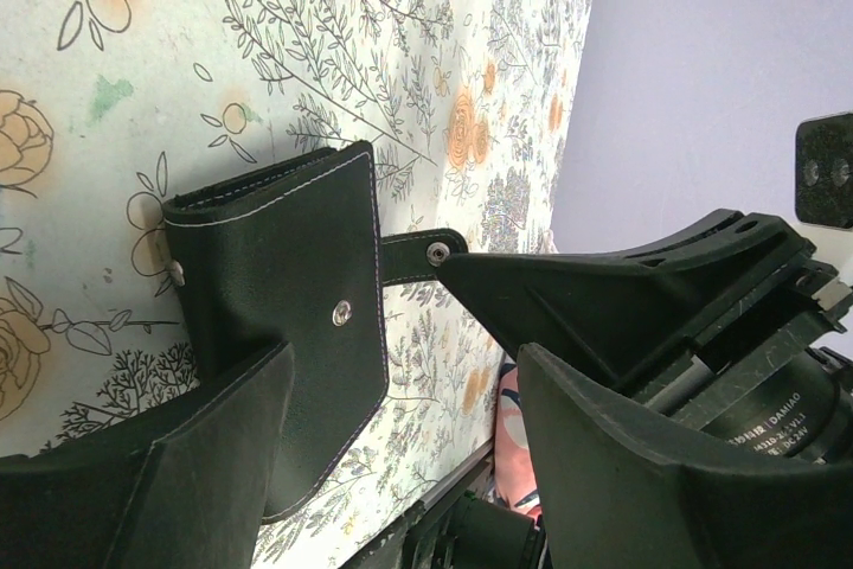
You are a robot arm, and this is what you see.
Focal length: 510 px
the black card holder near (286, 263) sideways correction	left by 32 mm
depth to the black card holder near (286, 263)	138 mm
